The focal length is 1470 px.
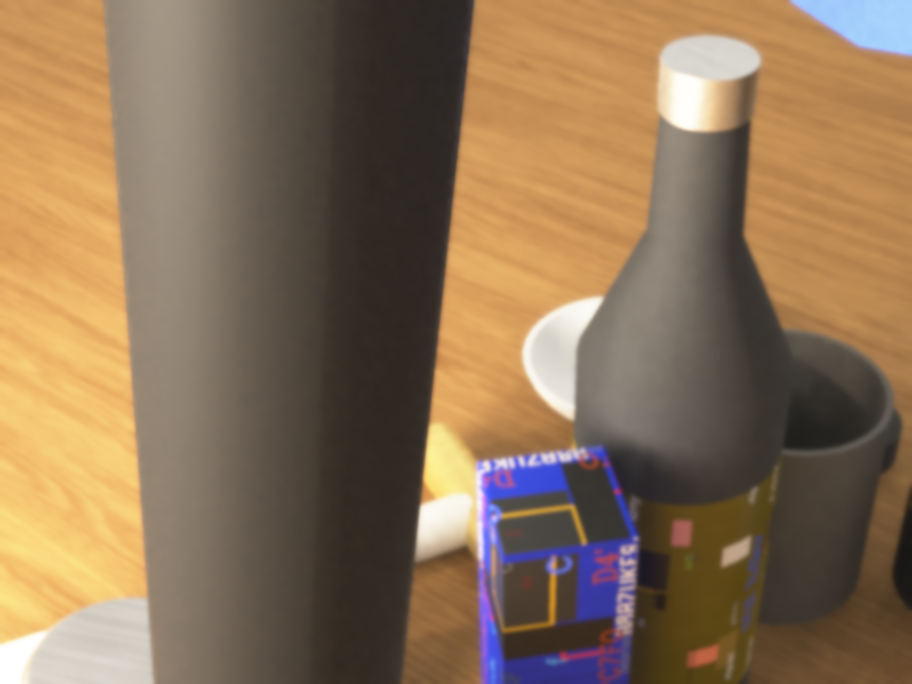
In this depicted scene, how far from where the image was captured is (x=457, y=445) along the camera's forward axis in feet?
2.382

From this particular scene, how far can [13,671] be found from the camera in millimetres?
622

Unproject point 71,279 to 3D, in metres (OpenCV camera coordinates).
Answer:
(-0.233, -0.038, 0.893)

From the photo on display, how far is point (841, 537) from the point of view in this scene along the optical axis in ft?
2.085

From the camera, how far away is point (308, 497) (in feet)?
0.898

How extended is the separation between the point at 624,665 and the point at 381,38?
32.7 cm

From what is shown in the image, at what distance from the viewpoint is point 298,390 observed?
256 mm

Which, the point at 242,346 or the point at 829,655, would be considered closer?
the point at 242,346

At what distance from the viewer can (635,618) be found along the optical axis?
55.0cm

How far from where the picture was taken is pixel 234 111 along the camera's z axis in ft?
0.719

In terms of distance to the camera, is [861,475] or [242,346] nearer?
[242,346]

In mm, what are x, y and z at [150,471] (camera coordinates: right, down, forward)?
(-59, 25, 286)

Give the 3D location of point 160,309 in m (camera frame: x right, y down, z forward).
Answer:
(-0.051, -0.006, 0.254)

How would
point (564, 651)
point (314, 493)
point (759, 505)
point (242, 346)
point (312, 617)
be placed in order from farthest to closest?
point (759, 505) → point (564, 651) → point (312, 617) → point (314, 493) → point (242, 346)

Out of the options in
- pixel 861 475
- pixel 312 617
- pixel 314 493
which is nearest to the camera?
pixel 314 493

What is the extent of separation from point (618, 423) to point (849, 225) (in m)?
0.472

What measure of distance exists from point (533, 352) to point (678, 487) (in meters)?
0.283

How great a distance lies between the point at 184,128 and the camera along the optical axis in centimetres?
22.5

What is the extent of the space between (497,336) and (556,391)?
69 mm

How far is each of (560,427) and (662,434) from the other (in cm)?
28.1

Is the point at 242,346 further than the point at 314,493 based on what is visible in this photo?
No

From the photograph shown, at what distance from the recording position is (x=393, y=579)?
1.014 feet
